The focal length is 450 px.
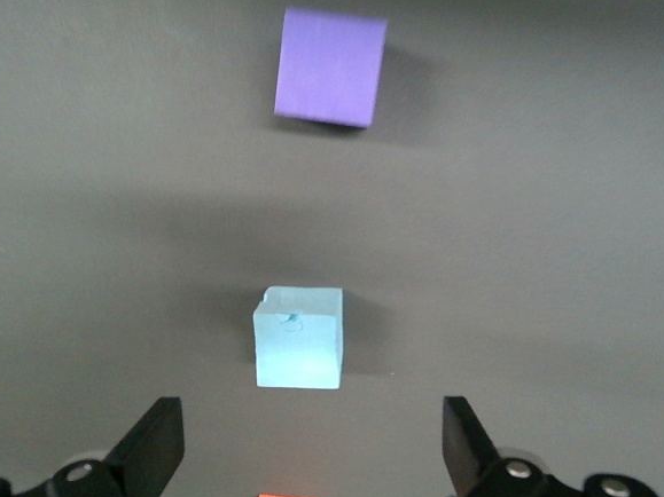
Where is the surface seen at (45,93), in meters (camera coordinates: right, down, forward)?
(-0.222, -0.121, 0.344)

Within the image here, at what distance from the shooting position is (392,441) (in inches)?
15.66

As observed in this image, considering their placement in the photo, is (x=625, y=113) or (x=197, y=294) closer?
(x=625, y=113)

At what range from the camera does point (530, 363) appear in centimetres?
37.0

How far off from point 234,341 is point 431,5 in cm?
30.4

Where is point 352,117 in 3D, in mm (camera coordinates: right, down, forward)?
(13, -82, 279)

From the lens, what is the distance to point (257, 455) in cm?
41.2

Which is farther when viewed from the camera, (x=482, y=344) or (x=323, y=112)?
(x=482, y=344)

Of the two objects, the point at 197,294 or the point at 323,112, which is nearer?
the point at 323,112

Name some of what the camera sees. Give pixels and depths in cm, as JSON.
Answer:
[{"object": "blue block", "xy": [298, 336], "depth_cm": 31.3}]

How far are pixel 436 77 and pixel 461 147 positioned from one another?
54mm

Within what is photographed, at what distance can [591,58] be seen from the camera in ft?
1.020

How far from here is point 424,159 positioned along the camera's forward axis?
33.6 cm

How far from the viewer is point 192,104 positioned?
0.338 metres

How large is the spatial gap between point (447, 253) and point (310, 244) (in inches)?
4.32

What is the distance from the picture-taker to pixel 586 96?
31.7 centimetres

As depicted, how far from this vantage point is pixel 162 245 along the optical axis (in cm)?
36.7

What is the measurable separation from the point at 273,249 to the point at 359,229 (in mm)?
71
